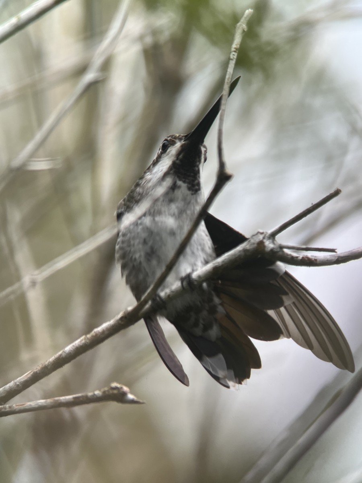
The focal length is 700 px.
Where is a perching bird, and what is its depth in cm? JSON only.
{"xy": [224, 295], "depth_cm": 27.4}
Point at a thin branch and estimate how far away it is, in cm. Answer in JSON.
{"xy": [215, 188], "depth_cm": 19.8}
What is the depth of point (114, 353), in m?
0.37
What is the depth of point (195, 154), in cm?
26.8
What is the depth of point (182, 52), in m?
0.35
